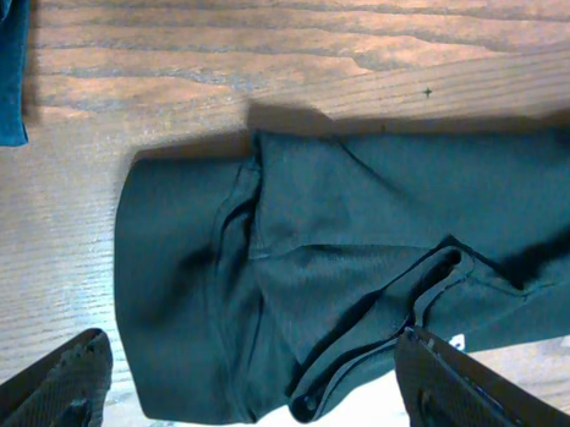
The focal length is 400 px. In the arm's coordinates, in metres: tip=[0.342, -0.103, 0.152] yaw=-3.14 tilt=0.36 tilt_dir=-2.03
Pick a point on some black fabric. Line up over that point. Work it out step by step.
Black fabric: pixel (310, 245)
Going straight down, the gripper lands at: (211, 228)
Gap right in the picture ≈ 0.061 m
Gap up in the picture ≈ -0.010 m
Picture right, in the arm's axes = (cos(yaw), sin(yaw)) = (cos(-3.14), sin(-3.14)) = (-1.000, -0.002)
Picture up, in the arm's axes = (-sin(yaw), cos(yaw)) = (0.002, -1.000)
Move = gap right × picture right + gap up × picture up = 0.061 × (-1.000, -0.002) + (-0.010) × (0.002, -1.000) = (-0.061, 0.010) m
New position = tip + move = (0.342, -0.103) + (-0.061, 0.010) = (0.281, -0.093) m
Length of the move = √((-0.061)² + 0.010²) = 0.062 m
Lined up already (within 0.02 m)? 0.062 ≥ 0.02, so no
